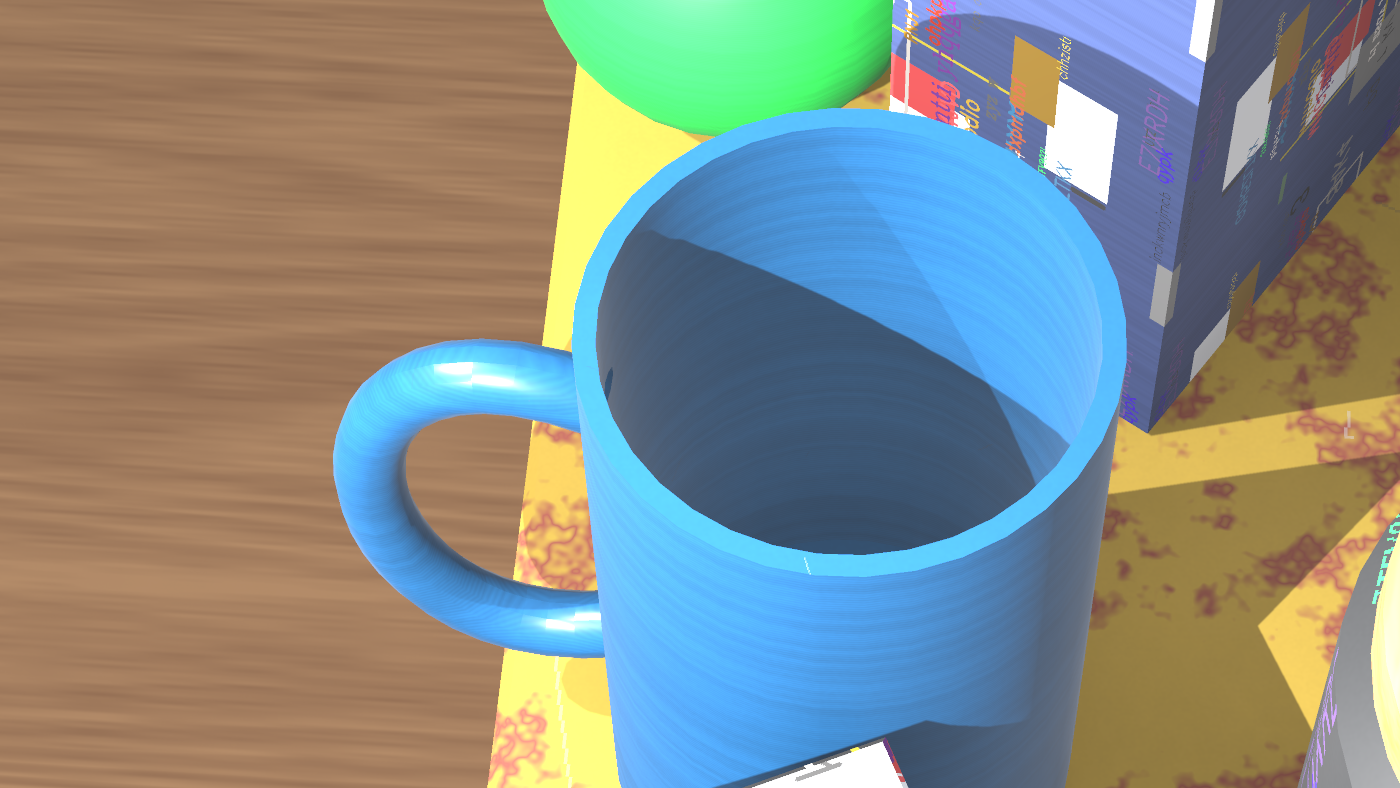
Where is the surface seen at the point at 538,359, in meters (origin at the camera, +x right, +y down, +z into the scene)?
(-0.021, -0.004, 0.465)

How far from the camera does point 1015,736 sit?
1.594ft

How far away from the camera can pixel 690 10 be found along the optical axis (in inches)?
21.87

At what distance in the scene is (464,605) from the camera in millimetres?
518

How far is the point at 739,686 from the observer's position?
461mm

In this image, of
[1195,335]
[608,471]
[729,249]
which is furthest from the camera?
[1195,335]

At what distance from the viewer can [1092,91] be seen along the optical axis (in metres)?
0.509

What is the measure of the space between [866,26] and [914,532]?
8.1 cm

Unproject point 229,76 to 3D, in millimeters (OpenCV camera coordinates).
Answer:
(-193, -130, 1469)

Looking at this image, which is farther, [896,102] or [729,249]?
[896,102]

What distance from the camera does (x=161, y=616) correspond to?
4.390 feet

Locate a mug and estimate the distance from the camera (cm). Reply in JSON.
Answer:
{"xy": [809, 417], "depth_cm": 52.6}

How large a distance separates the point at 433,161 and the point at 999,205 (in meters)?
0.990

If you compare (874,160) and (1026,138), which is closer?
(874,160)

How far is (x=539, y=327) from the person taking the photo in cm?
140.1

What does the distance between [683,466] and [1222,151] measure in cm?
9.0

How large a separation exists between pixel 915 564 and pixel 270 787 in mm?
897

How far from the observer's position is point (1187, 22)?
0.482m
